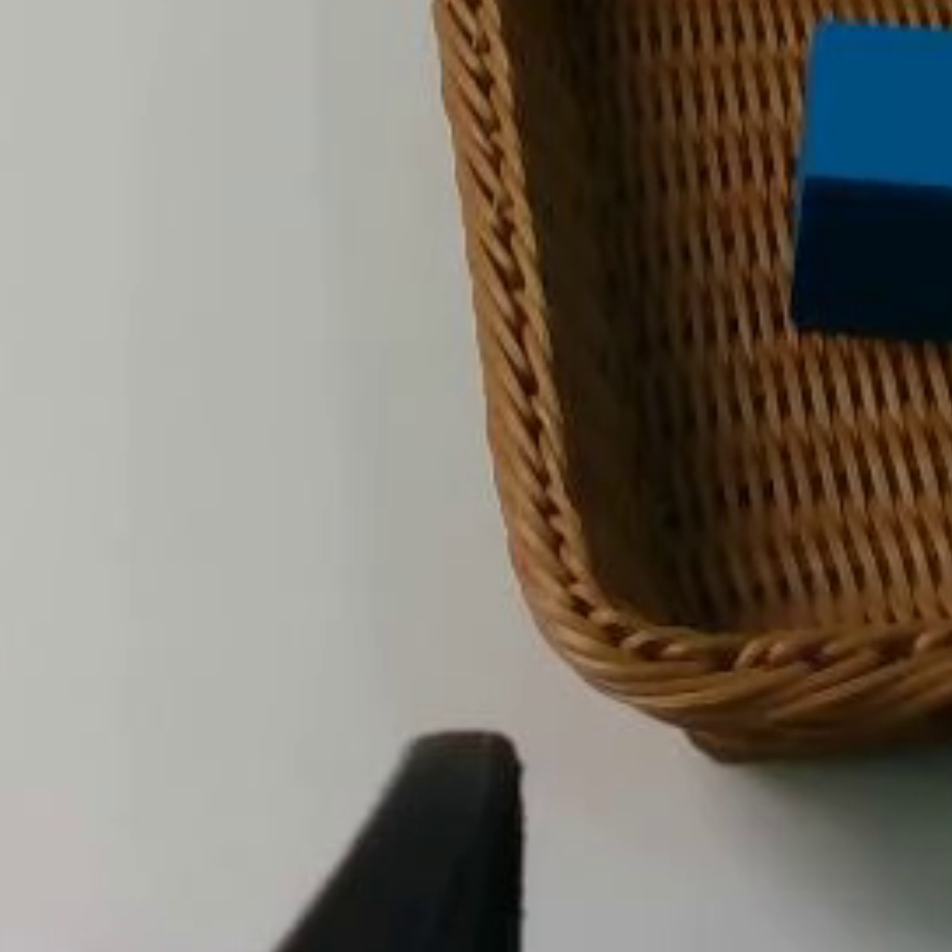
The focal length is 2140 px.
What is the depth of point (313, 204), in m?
0.54
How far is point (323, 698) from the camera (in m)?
0.45
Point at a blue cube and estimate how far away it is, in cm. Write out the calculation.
Location: (918, 113)
Endpoints: (904, 338), (928, 31)
Size in the image = sqrt((928 - 904)^2 + (338 - 31)^2) = 308 px
Physical size: about 7.0 cm
Depth = focal length * physical size / size in the image = 2140 * 7.0 / 308 = 48.6 cm
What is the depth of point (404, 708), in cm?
44.9
